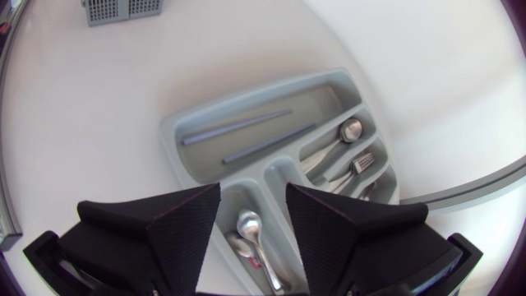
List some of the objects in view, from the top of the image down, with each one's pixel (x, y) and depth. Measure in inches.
- silver metal spoon: [351, 129], 13.0 in
- gray chopstick: [216, 131], 8.9 in
- gray chopstick: [233, 157], 8.9 in
- silver metal fork: [358, 165], 12.8 in
- gray cutlery tray: [257, 182], 7.5 in
- silver metal spoon: [249, 225], 7.8 in

